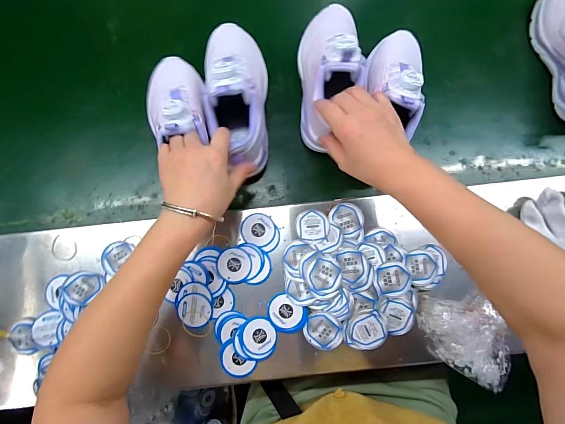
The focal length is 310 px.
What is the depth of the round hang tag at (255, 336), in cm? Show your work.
Edge pixels: (258, 316), (258, 360)
True size parallel to the image plane ≈ 5.9 cm
Size in pixels = 360 − 316 = 44 px
Depth = focal length × true size / size in pixels = 310 × 5.9 / 44 = 41.6 cm
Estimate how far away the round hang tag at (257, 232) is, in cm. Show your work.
Edge pixels: (239, 231), (278, 231)
True size parallel to the image plane ≈ 5.5 cm
Size in pixels = 278 − 239 = 39 px
Depth = focal length × true size / size in pixels = 310 × 5.5 / 39 = 43.7 cm
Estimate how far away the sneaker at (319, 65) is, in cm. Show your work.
Edge pixels: (323, 8), (323, 153)
True size parallel to the image plane ≈ 19.0 cm
Size in pixels = 153 − 8 = 145 px
Depth = focal length × true size / size in pixels = 310 × 19.0 / 145 = 40.6 cm
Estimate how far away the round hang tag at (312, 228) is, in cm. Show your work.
Edge pixels: (296, 226), (329, 226)
True size parallel to the image plane ≈ 4.6 cm
Size in pixels = 329 − 296 = 33 px
Depth = focal length × true size / size in pixels = 310 × 4.6 / 33 = 43.2 cm
